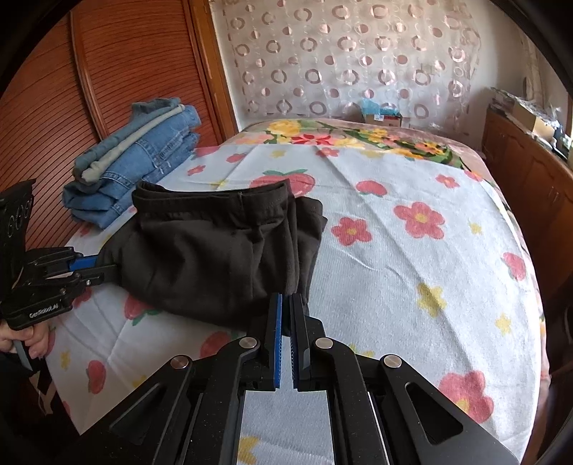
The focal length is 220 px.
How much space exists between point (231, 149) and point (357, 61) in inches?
75.05

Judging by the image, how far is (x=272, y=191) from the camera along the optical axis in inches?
6.49

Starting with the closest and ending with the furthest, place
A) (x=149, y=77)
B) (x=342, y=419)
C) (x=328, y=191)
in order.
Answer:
1. (x=342, y=419)
2. (x=328, y=191)
3. (x=149, y=77)

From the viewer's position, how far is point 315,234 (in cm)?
17.4

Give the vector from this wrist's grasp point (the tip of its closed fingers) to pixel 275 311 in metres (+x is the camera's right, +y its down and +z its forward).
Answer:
(-0.005, -0.009, -0.026)

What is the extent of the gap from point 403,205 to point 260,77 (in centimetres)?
231.1

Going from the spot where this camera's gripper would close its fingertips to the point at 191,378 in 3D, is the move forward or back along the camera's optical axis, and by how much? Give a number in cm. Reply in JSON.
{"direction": "back", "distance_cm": 6.4}

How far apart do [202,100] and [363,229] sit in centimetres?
136.1

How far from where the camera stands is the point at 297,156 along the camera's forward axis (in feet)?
1.020

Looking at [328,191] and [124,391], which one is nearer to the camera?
[124,391]

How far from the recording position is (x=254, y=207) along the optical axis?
166 mm

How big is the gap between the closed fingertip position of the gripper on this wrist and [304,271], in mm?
37

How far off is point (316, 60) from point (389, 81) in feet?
2.149

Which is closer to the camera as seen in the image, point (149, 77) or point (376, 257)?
point (376, 257)

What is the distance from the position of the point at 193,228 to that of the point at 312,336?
12.3 centimetres

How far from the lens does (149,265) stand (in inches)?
6.65

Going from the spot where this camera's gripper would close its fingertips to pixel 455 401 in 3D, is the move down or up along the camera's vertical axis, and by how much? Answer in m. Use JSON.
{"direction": "down", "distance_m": 0.054}

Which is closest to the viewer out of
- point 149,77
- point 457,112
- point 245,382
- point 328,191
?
point 245,382

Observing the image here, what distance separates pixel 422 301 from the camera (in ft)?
0.463

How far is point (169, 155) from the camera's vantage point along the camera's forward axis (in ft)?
1.154

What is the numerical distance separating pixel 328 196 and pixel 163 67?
46.85 inches

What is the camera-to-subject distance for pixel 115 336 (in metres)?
0.155

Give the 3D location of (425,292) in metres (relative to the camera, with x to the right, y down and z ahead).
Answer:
(0.102, 0.030, 0.145)

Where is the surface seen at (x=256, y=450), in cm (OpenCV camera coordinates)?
(-1.5, 11.1, 9.4)

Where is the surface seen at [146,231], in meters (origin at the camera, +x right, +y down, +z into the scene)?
(-0.118, -0.016, 0.179)

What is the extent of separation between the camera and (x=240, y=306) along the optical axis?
14.2 centimetres

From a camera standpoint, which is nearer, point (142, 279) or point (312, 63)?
point (142, 279)
